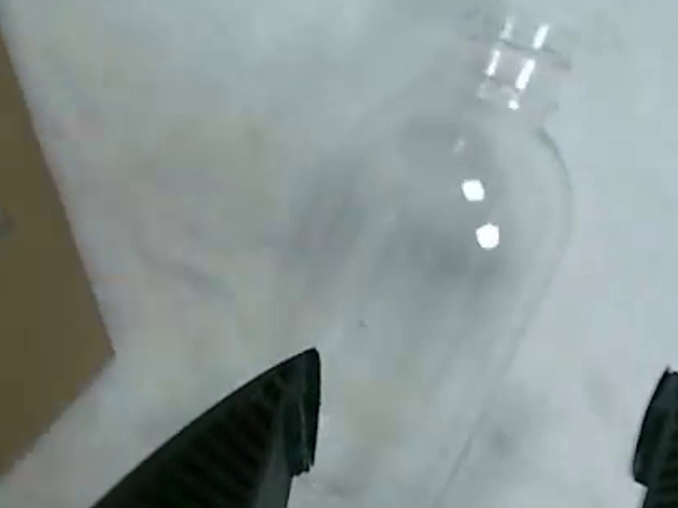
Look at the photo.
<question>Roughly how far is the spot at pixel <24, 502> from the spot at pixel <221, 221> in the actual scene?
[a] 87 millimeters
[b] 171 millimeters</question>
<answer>[a] 87 millimeters</answer>
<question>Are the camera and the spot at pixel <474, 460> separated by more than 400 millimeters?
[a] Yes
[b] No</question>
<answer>[b] No</answer>
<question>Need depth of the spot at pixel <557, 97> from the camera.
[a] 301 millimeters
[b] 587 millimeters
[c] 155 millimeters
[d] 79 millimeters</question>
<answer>[c] 155 millimeters</answer>
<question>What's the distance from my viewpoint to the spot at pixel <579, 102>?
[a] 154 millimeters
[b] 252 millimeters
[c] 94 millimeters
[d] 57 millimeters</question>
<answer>[a] 154 millimeters</answer>
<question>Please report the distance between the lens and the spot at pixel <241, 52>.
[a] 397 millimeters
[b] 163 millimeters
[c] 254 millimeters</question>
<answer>[b] 163 millimeters</answer>
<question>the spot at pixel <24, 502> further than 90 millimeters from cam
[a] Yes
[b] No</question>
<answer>[a] Yes</answer>
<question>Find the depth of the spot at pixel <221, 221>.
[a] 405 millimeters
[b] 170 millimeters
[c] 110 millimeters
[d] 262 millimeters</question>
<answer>[b] 170 millimeters</answer>
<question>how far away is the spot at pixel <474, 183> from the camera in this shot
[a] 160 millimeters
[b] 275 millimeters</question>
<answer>[a] 160 millimeters</answer>
